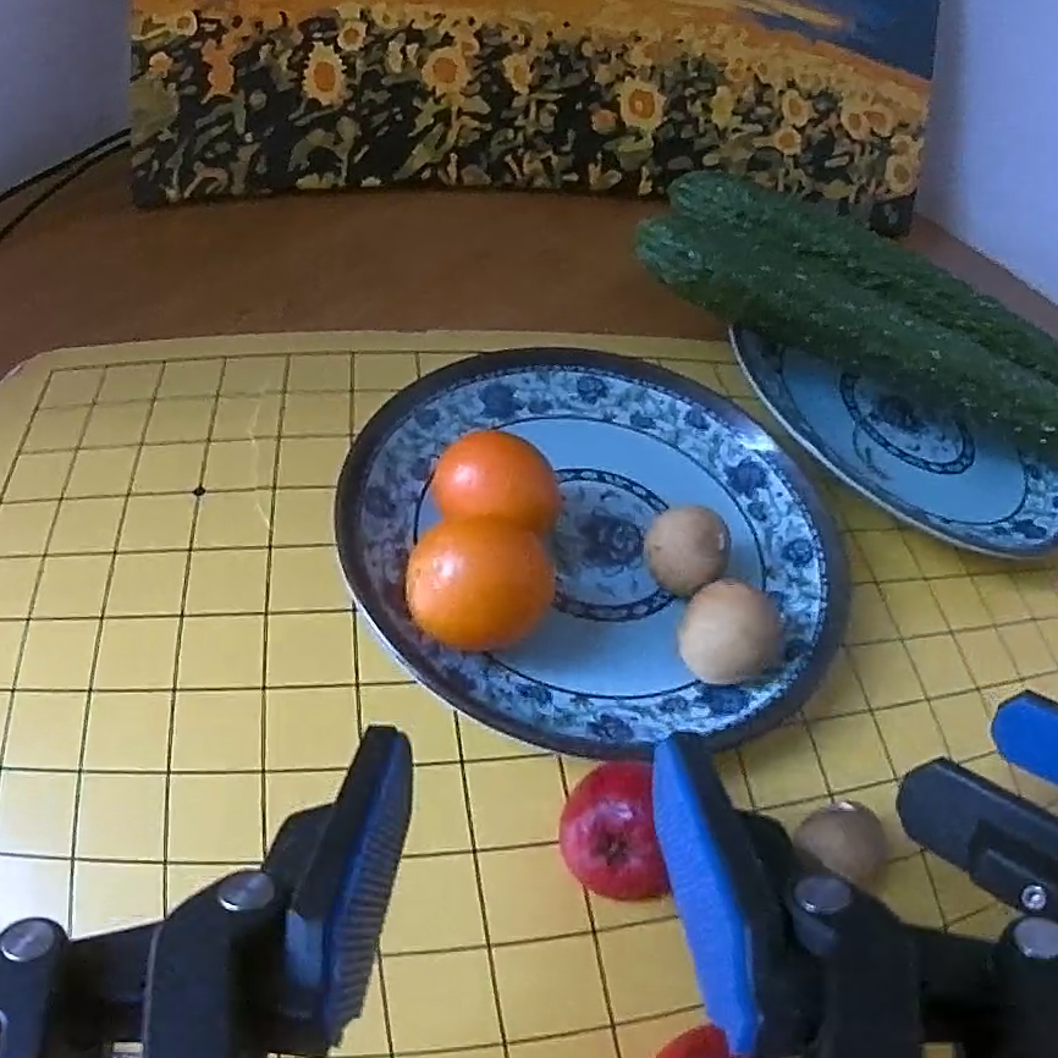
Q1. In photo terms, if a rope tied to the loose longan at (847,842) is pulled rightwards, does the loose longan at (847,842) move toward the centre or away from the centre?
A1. Away from the centre.

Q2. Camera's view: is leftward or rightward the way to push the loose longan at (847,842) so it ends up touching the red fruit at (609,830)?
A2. Leftward.

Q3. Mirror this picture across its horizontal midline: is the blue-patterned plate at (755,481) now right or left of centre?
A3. Right.

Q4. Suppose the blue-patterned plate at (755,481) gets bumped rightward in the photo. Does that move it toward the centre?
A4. No.

